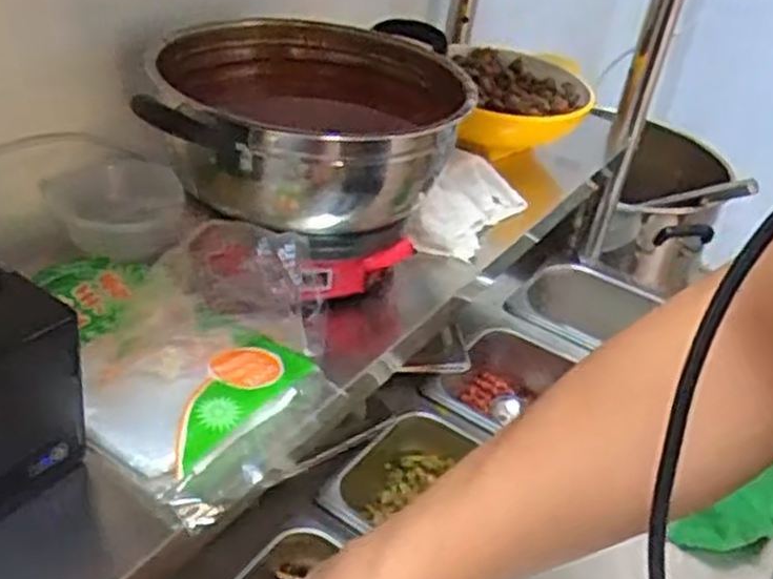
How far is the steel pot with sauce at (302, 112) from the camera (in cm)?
67.6
